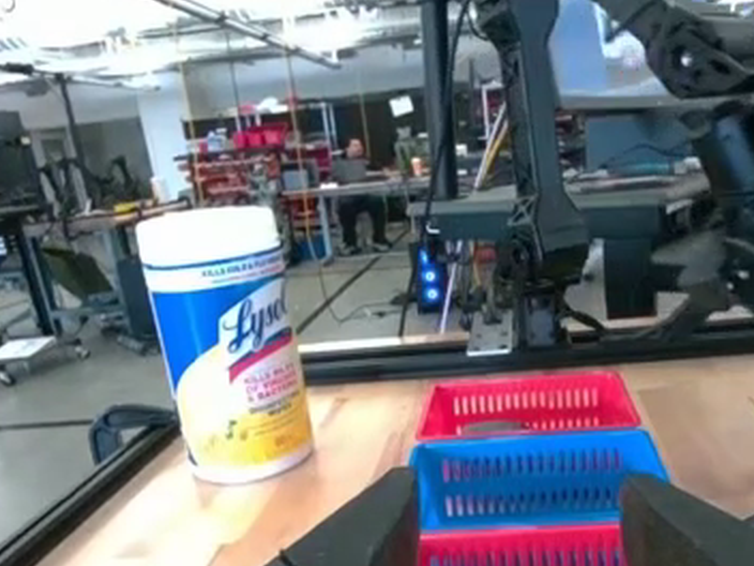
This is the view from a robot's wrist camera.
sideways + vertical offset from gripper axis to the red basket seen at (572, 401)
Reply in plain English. In gripper coordinates, pointing the fingers straight at the red basket seen at (572, 401) calls for a shift of 63 mm right and 113 mm down.
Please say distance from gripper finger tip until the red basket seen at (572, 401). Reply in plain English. The fingertips are 346 mm from the red basket seen at (572, 401).
